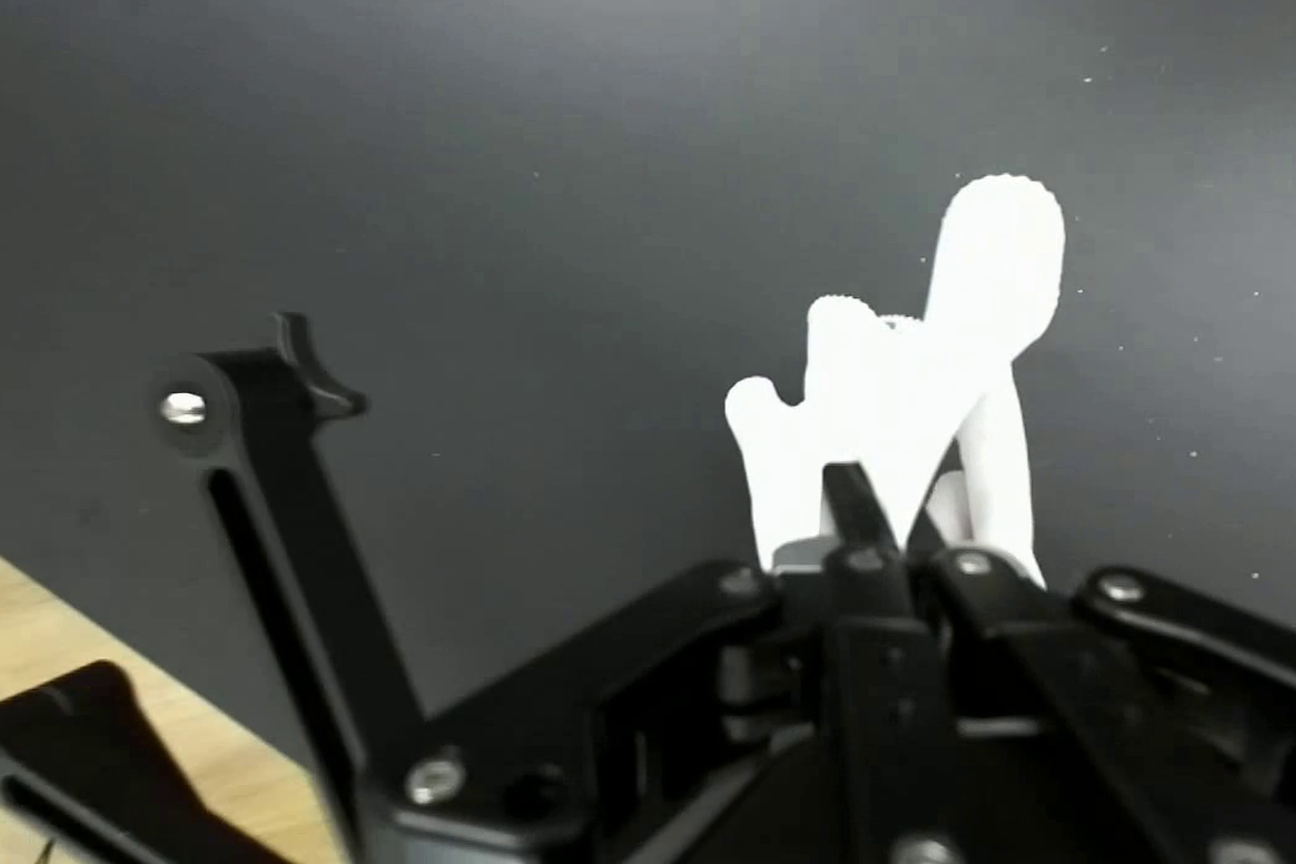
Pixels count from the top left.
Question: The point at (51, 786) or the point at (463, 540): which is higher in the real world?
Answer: the point at (51, 786)

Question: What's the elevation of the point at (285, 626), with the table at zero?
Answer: 0.248 m

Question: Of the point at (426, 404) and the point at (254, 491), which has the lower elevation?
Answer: the point at (426, 404)

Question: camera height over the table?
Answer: 0.410 m

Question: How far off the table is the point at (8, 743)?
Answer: 0.192 m

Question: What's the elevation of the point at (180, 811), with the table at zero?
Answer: 0.180 m

